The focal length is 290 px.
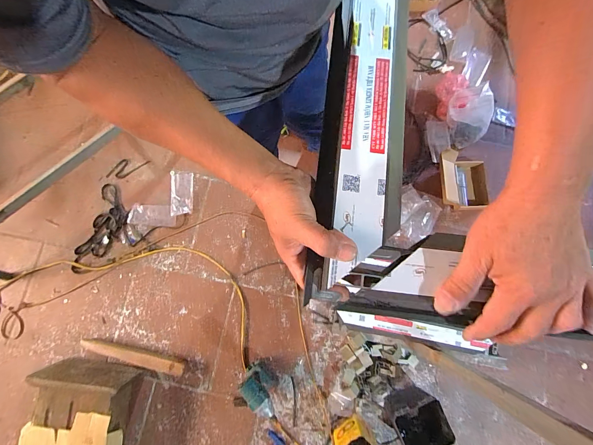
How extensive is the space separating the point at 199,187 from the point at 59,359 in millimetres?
825

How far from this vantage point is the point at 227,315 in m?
1.13

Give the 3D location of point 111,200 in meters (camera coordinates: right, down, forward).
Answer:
(-0.769, -0.092, 1.216)

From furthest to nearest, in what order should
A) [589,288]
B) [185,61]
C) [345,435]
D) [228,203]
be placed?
1. [228,203]
2. [345,435]
3. [185,61]
4. [589,288]

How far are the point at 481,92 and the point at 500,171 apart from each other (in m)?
0.39

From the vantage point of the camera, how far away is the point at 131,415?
105.1cm

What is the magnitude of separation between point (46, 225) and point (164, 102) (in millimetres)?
1278

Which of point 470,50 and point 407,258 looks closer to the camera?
point 407,258

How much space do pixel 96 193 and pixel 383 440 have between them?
4.815 ft

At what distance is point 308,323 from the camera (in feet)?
3.70

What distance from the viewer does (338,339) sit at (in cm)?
110.4

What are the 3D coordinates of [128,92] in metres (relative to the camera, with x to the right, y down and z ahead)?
(-0.161, -0.124, 0.280)

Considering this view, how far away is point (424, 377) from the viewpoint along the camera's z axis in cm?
108.9

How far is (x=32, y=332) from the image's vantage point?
1101mm

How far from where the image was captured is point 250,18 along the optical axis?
0.27 metres

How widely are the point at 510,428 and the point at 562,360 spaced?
12.90 inches

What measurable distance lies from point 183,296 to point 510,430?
1.32 m

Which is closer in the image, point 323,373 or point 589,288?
point 589,288

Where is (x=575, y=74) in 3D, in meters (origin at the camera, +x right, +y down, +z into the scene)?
(0.186, -0.099, 0.195)

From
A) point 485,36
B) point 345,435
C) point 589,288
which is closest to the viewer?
point 589,288

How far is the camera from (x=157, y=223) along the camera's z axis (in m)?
1.20

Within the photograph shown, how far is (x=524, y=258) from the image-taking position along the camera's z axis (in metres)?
0.23

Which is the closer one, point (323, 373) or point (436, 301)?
point (436, 301)
